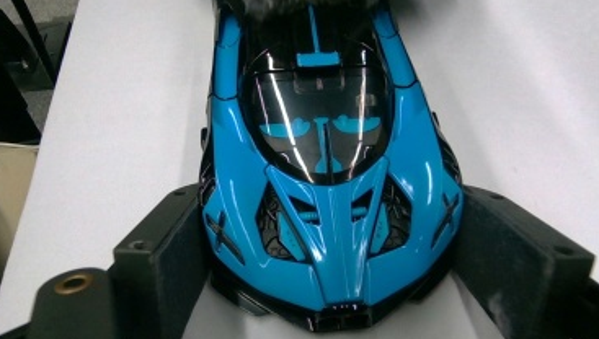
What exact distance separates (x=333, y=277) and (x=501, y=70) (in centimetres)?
11.8

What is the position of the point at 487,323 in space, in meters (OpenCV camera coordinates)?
(0.050, 0.041, 0.092)

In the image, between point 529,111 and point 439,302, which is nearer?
point 439,302

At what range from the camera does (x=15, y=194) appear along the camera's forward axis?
0.21m

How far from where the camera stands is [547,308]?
60 mm

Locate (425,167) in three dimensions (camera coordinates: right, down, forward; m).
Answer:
(0.030, -0.001, 0.085)

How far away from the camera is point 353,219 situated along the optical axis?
0.08m

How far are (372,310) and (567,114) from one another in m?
0.11

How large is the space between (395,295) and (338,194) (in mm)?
25

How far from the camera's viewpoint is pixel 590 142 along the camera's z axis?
4.82 inches

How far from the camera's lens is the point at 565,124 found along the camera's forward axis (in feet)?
0.42

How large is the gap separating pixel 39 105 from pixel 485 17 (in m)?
1.21

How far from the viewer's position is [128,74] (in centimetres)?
14.2

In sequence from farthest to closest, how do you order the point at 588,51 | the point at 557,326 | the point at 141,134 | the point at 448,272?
the point at 588,51 → the point at 141,134 → the point at 448,272 → the point at 557,326

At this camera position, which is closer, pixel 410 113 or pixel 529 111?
pixel 410 113

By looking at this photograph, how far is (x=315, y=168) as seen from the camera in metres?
0.08

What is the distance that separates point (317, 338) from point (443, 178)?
0.05m

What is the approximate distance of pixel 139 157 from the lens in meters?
0.12

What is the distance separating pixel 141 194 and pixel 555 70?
0.530 feet

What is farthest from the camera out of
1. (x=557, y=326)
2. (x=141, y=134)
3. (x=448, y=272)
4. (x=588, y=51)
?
(x=588, y=51)

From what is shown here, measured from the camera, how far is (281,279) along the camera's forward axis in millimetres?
73

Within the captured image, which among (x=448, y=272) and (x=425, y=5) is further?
(x=425, y=5)

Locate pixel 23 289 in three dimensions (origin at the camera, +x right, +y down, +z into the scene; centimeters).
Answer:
(-7.7, 3.3, 9.6)
